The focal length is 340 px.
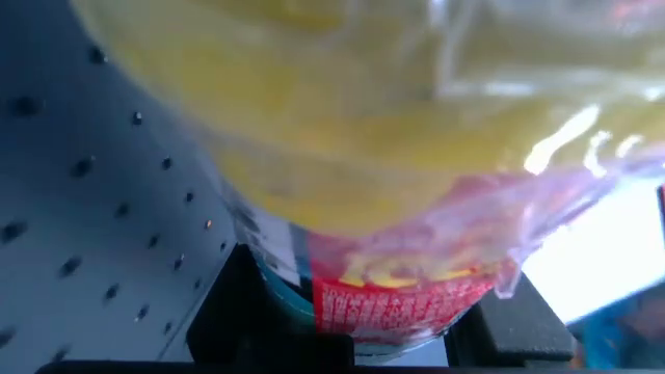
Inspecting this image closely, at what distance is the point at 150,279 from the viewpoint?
0.155m

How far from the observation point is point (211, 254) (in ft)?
0.625

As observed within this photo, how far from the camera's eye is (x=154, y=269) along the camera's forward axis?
6.08 inches
